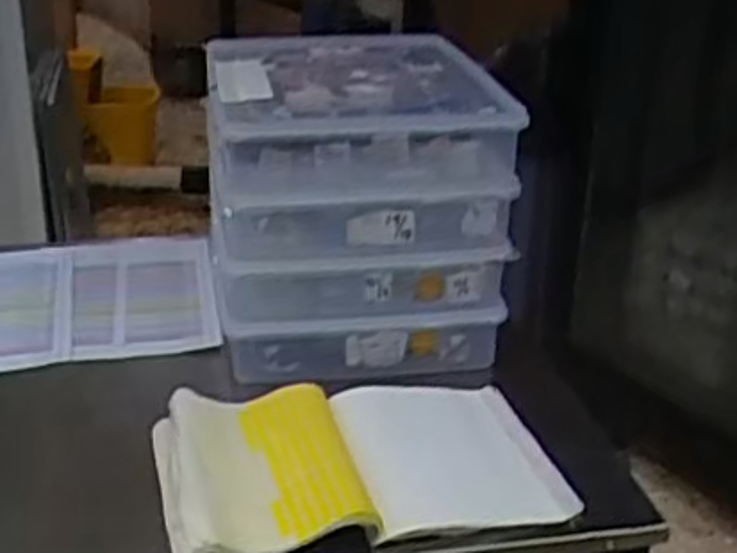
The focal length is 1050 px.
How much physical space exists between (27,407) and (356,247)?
36.9 centimetres

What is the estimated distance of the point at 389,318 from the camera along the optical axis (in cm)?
104.9

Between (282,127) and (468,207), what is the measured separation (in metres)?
0.197

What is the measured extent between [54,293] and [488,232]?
537 millimetres

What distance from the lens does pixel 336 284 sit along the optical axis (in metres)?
1.015

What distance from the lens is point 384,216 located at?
1005mm

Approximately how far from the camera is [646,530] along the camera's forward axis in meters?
0.871

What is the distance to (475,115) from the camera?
1009 mm

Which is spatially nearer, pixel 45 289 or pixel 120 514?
pixel 120 514

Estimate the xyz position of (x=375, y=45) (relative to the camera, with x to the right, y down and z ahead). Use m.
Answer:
(0.009, -0.287, 1.302)

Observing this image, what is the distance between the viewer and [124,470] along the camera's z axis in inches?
35.57

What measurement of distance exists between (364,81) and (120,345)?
1.282 ft

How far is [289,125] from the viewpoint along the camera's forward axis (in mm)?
964

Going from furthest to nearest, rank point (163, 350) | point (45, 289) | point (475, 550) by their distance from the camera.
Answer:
1. point (45, 289)
2. point (163, 350)
3. point (475, 550)

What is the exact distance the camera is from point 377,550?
2.666 feet

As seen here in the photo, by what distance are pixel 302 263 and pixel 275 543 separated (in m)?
0.298

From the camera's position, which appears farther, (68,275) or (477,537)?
(68,275)

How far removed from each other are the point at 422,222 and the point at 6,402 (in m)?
0.449

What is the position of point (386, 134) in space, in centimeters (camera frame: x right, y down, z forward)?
(1.7, -13.2, 97.9)

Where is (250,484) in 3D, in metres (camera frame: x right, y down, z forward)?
(-0.097, 0.171, 0.858)

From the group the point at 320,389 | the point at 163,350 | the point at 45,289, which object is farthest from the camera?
the point at 45,289

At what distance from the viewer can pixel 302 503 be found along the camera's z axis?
33.11 inches

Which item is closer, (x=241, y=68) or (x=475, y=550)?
(x=475, y=550)
